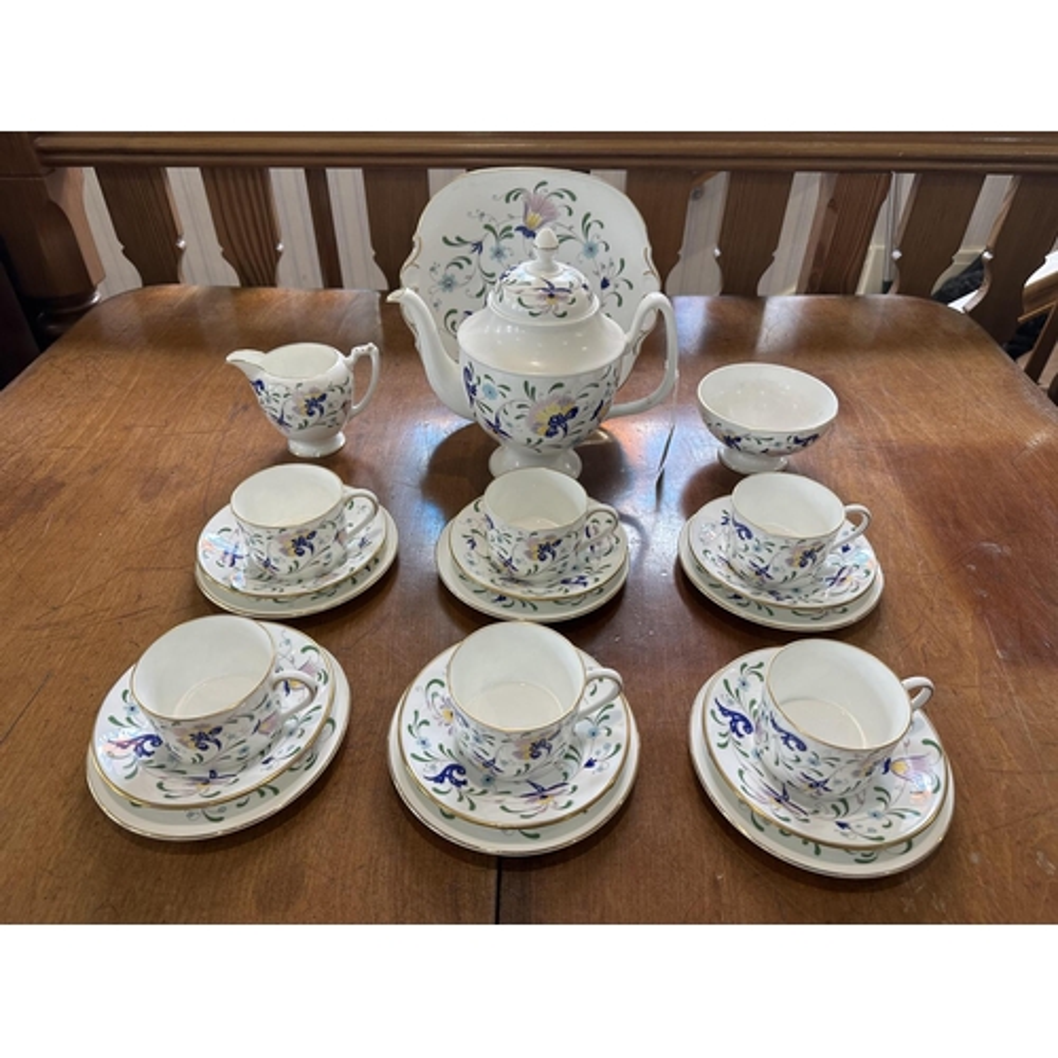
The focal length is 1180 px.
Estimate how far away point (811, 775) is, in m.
0.737
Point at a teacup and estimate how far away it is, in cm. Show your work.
Location: (216, 688)
Edges: (130, 682), (314, 695)
Span in the image = sqrt((314 - 130)^2 + (695 - 682)^2) = 184 px
Real span ≈ 12.4 cm
Distance from the camera = focal length * real span / span in the image = 1180 * 12.4 / 184 = 79.5 cm
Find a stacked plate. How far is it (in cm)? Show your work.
Location: (830, 822)
Edges: (690, 731), (940, 841)
Span in the image = sqrt((940 - 690)^2 + (841 - 731)^2) = 273 px
Real span ≈ 17.4 cm
Distance from the camera = focal length * real span / span in the image = 1180 * 17.4 / 273 = 75.2 cm
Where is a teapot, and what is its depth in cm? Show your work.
Location: (538, 360)
Edges: (420, 356), (676, 367)
Span in the image = sqrt((676 - 420)^2 + (367 - 356)^2) = 256 px
Real span ≈ 20.3 cm
Distance from the camera = focal length * real span / span in the image = 1180 * 20.3 / 256 = 93.6 cm
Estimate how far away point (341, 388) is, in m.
1.031
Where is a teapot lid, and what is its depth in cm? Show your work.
Location: (542, 288)
Edges: (496, 286), (593, 293)
Span in the image = sqrt((593 - 496)^2 + (293 - 286)^2) = 97 px
Real span ≈ 7.7 cm
Distance from the camera = focal length * real span / span in the image = 1180 * 7.7 / 97 = 93.7 cm
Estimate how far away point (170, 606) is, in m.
0.898
